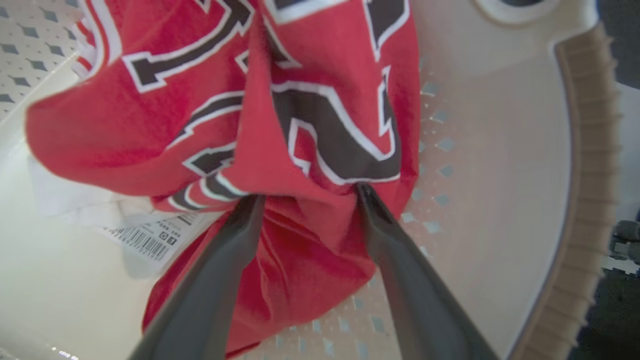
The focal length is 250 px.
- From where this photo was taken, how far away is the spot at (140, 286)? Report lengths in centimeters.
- 16.2 cm.
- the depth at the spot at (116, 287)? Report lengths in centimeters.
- 15.8 cm.
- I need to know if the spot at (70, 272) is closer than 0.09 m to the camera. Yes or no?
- No.
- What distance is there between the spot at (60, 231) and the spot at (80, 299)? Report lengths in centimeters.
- 4.7 cm.
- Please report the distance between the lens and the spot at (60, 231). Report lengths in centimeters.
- 14.6 cm.
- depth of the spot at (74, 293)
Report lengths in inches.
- 5.9 in.
